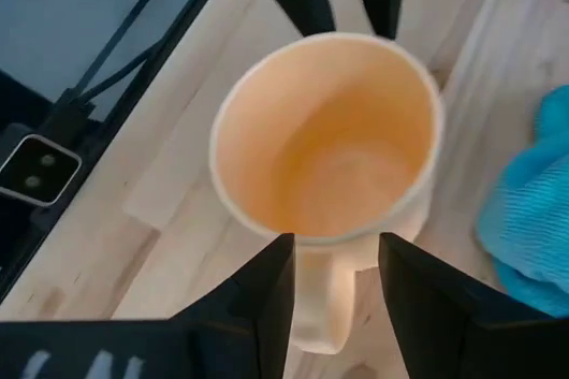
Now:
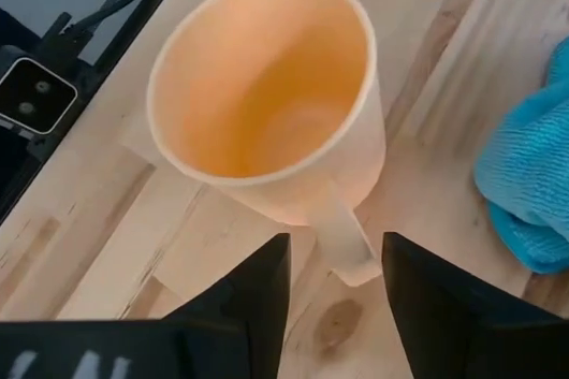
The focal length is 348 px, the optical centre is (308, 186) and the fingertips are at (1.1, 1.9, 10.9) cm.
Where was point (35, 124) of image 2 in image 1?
[41, 195]
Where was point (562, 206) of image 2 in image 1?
[566, 267]
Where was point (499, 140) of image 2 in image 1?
[498, 199]
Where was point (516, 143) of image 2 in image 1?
[515, 203]
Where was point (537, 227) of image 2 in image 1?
[542, 283]
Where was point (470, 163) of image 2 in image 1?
[471, 217]
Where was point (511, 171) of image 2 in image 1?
[513, 231]
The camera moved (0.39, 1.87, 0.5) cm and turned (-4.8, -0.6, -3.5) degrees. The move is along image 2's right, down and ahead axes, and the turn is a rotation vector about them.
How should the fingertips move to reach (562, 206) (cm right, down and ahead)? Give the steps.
Match in image 1: (566, 267)
Lens distortion: small
Corrected for the turn = (566, 267) rotated by (4.8, 0.6, 3.5) degrees = (563, 253)
Shift in y = 253 − 206 = 47 px
Pixels from centre = 253 − 186 = 67 px
Depth = (focal length × move down − pixels from centre × move ahead) ÷ shift = (348 × 1.87 − 67 × 0.5) ÷ 47 = (650.76 − 33.5) ÷ 47 = 617.26 ÷ 47 = 13.1 cm
Right of the camera = (x − centre x) × depth ÷ focal length = (562 − 308) × 13.1 ÷ 348 = 9.6 cm
Down from the camera = (y − centre y) × depth ÷ focal length = (206 − 186) × 13.1 ÷ 348 = 0.8 cm
From the fingertips = (right, down, depth) − fingertips = (9.6, 0.8, 13.1) − (1.1, 1.9, 10.9) = (8.5, -1.1, 2.2) cm
Is that point where the fingertips would close? no
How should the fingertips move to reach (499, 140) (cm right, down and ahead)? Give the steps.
Match in image 1: (498, 199)
Lens distortion: small
Corrected for the turn = (498, 199) rotated by (4.8, 0.6, 3.5) degrees = (502, 182)
Shift in y = 182 − 140 = 42 px
Pixels from centre = 182 − 186 = -4 px
Depth = (focal length × move down − pixels from centre × move ahead) ÷ shift = (348 × 1.87 − (-4) × 0.5) ÷ 42 = (650.76 − (-2)) ÷ 42 = 652.76 ÷ 42 = 15.5 cm
Right of the camera = (x − centre x) × depth ÷ focal length = (499 − 308) × 15.5 ÷ 348 = 8.5 cm
Down from the camera = (y − centre y) × depth ÷ focal length = (140 − 186) × 15.5 ÷ 348 = -2.0 cm
From the fingertips = (right, down, depth) − fingertips = (8.5, -2.0, 15.5) − (1.1, 1.9, 10.9) = (7.4, -3.9, 4.6) cm
Is that point where the fingertips would close? no
